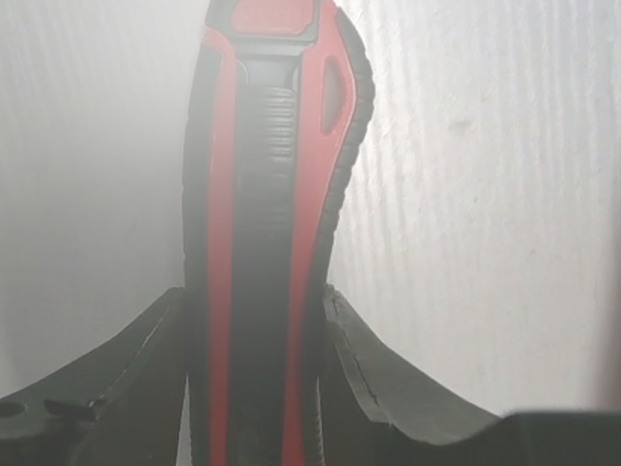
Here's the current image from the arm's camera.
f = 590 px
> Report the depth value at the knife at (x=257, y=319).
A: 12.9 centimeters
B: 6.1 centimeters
A: 12.9 centimeters
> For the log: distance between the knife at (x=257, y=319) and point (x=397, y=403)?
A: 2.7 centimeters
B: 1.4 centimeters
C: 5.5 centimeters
C: 5.5 centimeters
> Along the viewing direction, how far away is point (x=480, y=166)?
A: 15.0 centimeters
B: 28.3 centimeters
A: 15.0 centimeters
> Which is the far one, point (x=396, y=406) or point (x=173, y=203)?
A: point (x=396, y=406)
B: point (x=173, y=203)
B: point (x=173, y=203)
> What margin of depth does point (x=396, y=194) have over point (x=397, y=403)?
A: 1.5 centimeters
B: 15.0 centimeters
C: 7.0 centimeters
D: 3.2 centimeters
C: 7.0 centimeters
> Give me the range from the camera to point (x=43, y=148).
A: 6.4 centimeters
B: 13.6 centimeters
B: 13.6 centimeters
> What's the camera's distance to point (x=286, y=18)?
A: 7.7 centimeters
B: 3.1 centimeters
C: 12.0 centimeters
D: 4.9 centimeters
C: 12.0 centimeters
